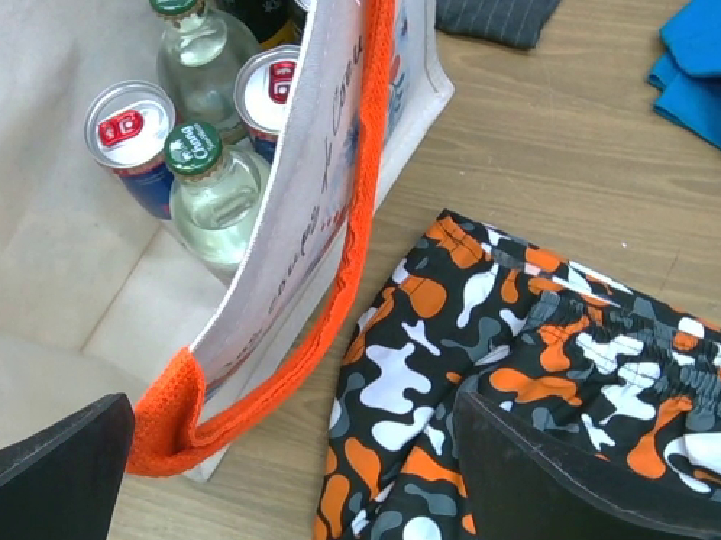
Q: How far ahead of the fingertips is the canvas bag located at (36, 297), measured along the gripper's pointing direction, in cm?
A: 16.1 cm.
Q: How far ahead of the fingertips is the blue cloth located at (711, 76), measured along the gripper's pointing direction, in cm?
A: 29.4 cm.
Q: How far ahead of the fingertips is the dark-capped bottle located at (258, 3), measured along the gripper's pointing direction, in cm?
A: 26.6 cm.
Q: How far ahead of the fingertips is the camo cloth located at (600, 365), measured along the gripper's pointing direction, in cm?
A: 12.4 cm.
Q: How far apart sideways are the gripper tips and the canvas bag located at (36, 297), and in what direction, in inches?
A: 6.4 in left.
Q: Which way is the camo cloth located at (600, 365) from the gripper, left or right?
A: Right.
